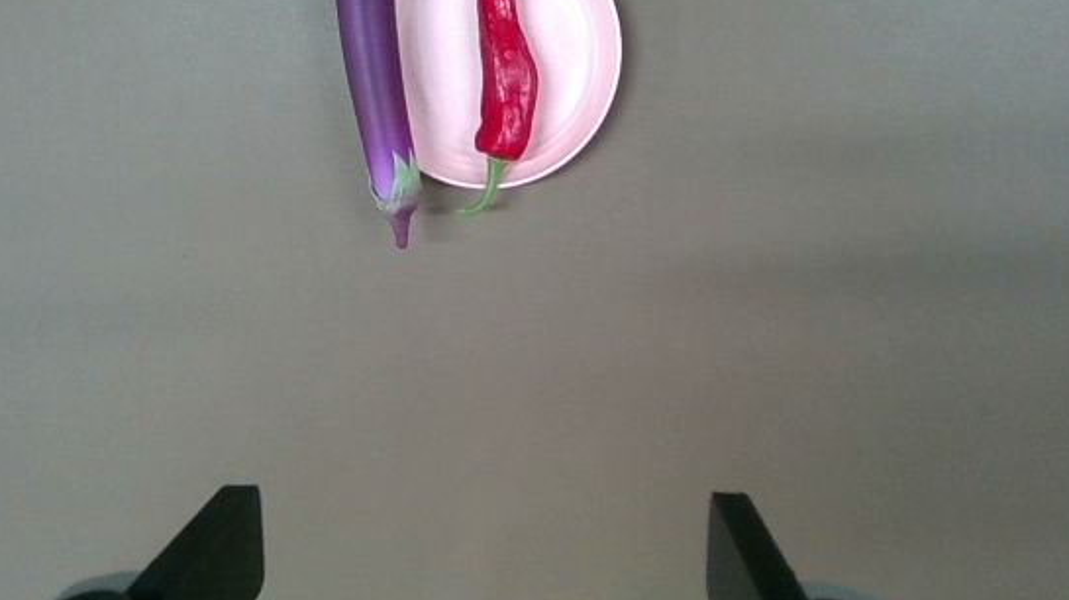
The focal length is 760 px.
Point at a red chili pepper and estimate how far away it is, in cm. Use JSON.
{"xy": [509, 99], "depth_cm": 54.9}
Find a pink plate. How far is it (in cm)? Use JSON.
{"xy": [569, 16], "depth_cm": 55.9}
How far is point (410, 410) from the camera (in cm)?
64.5
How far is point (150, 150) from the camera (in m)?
0.611
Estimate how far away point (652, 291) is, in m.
0.606
